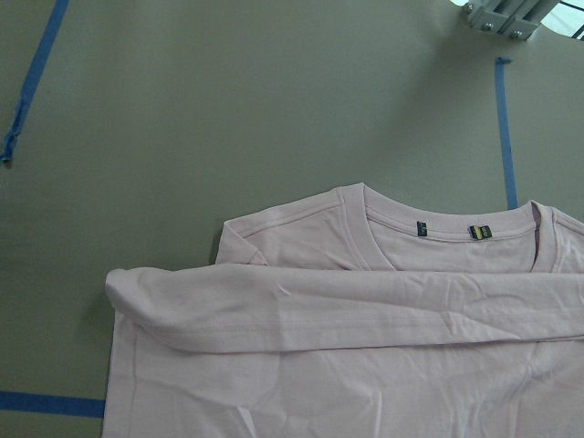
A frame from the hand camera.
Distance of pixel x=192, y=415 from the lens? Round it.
Looking through the camera, pixel x=192, y=415 is about 26cm away.
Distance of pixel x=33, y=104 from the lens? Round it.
Looking through the camera, pixel x=33, y=104 is about 31cm away.
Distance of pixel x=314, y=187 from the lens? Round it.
Looking through the camera, pixel x=314, y=187 is about 33cm away.
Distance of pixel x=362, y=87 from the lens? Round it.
Looking through the camera, pixel x=362, y=87 is about 38cm away.
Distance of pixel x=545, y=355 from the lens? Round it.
Looking through the camera, pixel x=545, y=355 is about 32cm away.
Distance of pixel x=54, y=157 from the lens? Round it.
Looking through the camera, pixel x=54, y=157 is about 30cm away.
